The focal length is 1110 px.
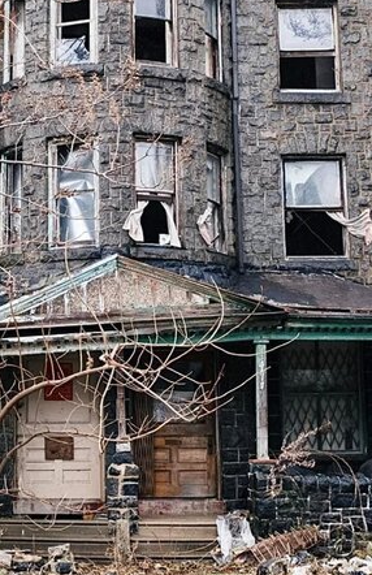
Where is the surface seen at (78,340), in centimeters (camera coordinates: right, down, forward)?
(-139, 68, 1433)

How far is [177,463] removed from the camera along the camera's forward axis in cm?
1696

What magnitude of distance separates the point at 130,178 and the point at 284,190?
9.99 ft

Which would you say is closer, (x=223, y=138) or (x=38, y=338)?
(x=38, y=338)

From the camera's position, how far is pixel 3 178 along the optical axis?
1906cm

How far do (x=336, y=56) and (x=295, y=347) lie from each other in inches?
217

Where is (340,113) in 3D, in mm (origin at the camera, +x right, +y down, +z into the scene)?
(2730, -3089, 19789)

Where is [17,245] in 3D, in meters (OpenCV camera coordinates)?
(-2.82, -0.71, 18.42)

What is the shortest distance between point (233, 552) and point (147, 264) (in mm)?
4720

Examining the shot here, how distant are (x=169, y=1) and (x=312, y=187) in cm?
413

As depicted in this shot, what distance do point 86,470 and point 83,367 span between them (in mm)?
1804

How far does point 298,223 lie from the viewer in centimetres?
1981

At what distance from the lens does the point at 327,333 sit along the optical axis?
16.0 meters

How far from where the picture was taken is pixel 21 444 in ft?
43.8

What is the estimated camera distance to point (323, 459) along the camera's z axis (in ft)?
59.4

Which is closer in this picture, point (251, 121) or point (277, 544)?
point (277, 544)

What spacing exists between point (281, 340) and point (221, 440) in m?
1.80

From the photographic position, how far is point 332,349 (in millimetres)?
18508

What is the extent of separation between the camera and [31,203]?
17.0 m

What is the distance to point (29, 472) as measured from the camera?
17.1 m

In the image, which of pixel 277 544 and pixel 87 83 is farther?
pixel 87 83
